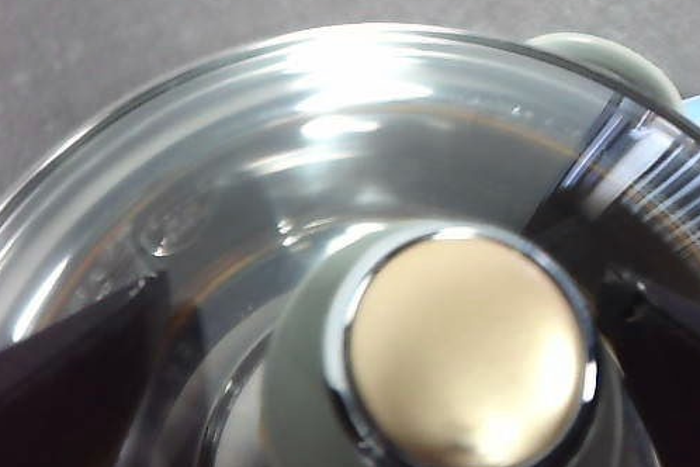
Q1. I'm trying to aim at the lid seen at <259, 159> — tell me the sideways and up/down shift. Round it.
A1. That's 4 centimetres left and 0 centimetres up.

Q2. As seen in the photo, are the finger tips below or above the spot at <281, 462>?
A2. The finger tips appear above the spot at <281, 462> in the photo.

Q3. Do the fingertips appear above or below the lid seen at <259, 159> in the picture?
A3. In the picture, the fingertips are below the lid seen at <259, 159>.

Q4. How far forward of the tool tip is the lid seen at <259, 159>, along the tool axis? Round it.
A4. Around 7 centimetres to go.

